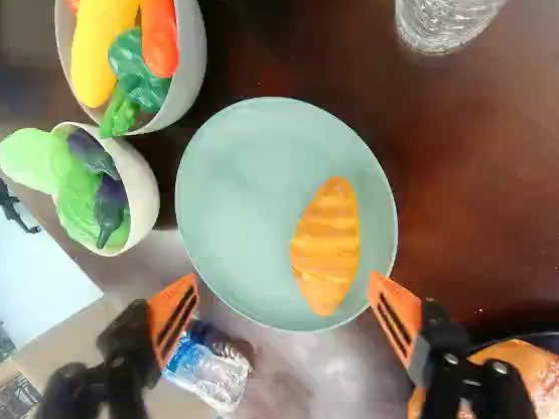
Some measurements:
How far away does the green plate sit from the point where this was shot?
29 cm
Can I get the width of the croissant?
6 cm
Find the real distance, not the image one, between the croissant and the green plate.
13 cm
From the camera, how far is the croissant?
21 cm
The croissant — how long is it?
13 cm
